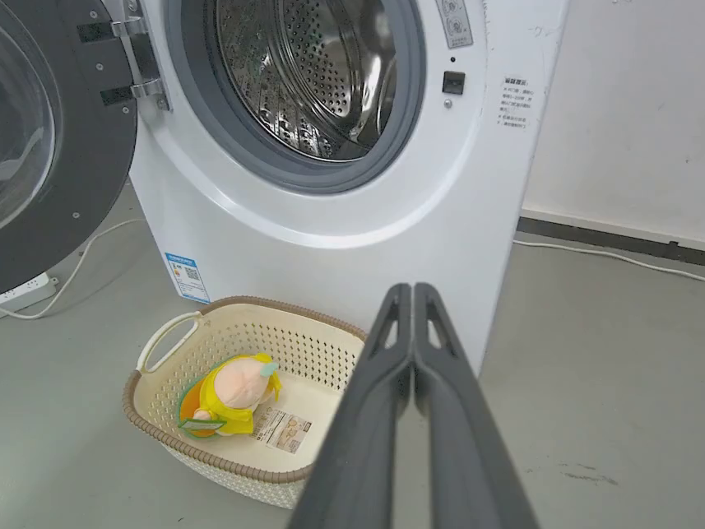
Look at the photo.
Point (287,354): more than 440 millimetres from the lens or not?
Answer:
yes
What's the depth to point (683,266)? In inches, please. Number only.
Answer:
34.7
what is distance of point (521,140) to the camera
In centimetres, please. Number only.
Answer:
40.1
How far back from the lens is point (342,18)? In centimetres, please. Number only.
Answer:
77.6
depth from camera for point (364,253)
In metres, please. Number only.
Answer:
0.579
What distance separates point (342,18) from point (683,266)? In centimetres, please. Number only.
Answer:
94.7
